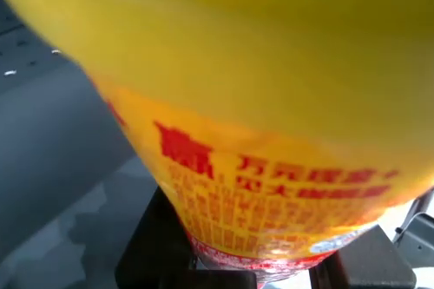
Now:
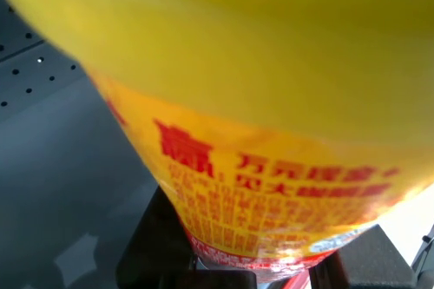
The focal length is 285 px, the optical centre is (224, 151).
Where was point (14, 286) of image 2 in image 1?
out of view
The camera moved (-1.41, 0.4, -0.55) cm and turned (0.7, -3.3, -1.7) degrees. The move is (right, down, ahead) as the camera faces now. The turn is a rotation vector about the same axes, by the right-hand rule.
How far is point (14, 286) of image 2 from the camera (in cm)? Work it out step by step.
In image 1: out of view, so can't triangulate
Depth ≈ 19.8 cm
